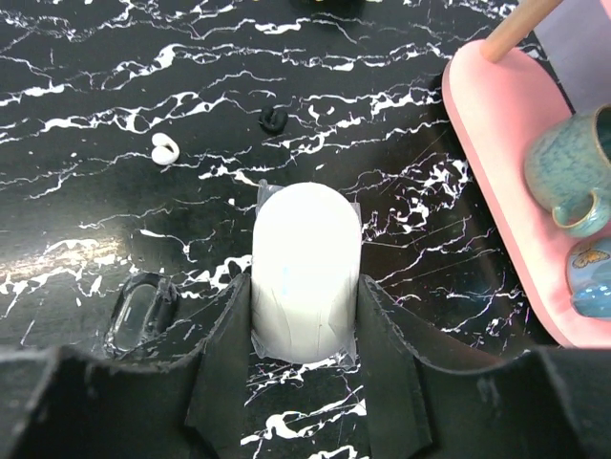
From where the picture was taken, pixel (147, 293) is about 27cm away.
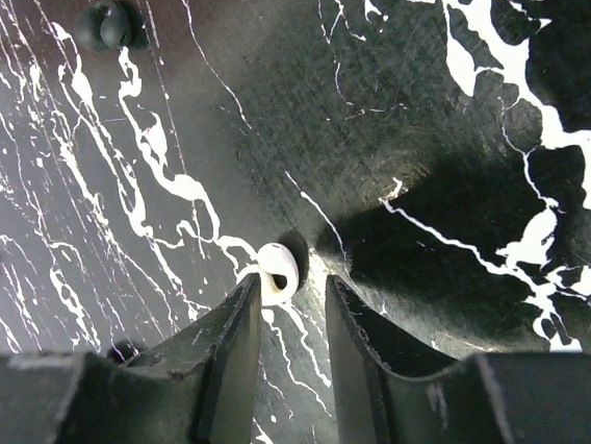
From where the picture was taken, pixel (252, 96) is about 16cm away.
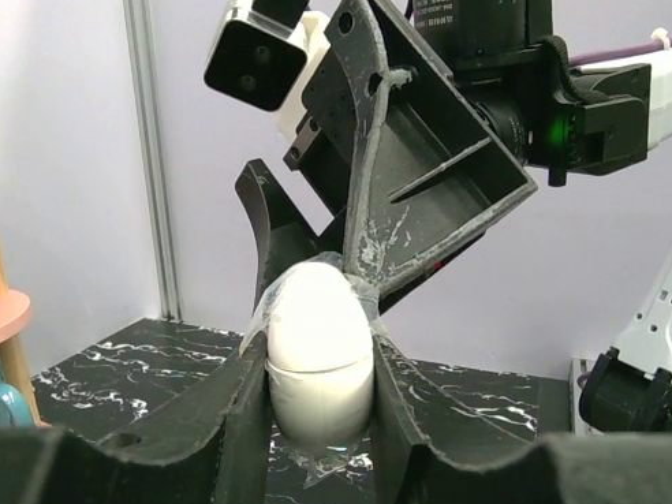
From where the picture was taken, pixel (124, 275) is about 95cm away.
